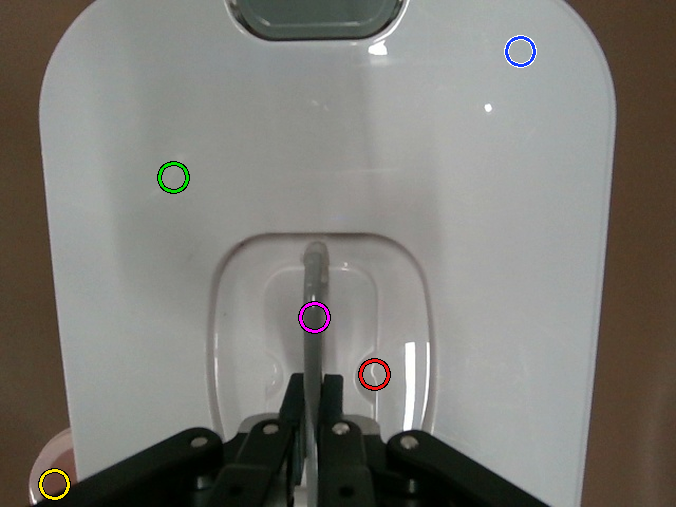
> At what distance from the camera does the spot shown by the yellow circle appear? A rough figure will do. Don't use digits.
Three hundred one millimetres
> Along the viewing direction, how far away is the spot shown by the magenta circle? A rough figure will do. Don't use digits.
One hundred sixty-one millimetres
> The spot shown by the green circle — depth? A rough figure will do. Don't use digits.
One hundred sixty-three millimetres
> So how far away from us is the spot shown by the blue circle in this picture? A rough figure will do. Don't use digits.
One hundred forty-eight millimetres
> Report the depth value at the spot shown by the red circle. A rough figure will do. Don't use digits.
One hundred seventy millimetres
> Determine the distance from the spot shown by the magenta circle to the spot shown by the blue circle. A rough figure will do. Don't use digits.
One hundred twenty-five millimetres
